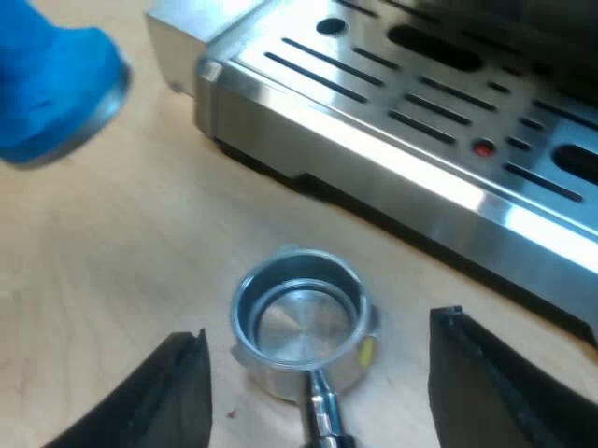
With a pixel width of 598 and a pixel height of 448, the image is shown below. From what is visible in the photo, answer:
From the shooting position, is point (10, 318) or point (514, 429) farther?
point (10, 318)

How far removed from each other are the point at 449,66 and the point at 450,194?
0.287 feet

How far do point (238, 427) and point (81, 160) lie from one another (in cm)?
19.3

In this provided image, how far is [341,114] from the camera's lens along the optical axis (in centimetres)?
28.3

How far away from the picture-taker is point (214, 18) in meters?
0.339

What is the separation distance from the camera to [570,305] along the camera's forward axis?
0.246 metres

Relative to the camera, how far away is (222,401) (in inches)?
10.07

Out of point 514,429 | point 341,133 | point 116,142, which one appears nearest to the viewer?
point 514,429

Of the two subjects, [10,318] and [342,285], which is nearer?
[342,285]

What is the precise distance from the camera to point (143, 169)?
0.340 metres

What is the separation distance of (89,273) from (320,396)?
144mm

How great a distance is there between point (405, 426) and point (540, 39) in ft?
0.707

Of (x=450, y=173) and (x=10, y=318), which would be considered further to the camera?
(x=10, y=318)

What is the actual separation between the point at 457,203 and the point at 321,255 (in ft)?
0.212

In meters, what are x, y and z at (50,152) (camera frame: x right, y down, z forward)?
(-0.071, -0.023, 0.160)

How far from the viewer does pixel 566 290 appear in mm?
244

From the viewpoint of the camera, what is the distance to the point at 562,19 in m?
0.300

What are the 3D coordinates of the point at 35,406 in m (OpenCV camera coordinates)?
(-0.121, 0.077, 0.257)

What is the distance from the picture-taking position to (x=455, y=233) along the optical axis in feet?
0.864

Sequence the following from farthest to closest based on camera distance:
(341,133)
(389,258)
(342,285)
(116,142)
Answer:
(116,142)
(389,258)
(341,133)
(342,285)

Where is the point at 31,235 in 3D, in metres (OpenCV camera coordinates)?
(-0.150, 0.001, 0.313)

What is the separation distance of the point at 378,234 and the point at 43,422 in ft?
0.603

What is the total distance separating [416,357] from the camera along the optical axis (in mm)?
266
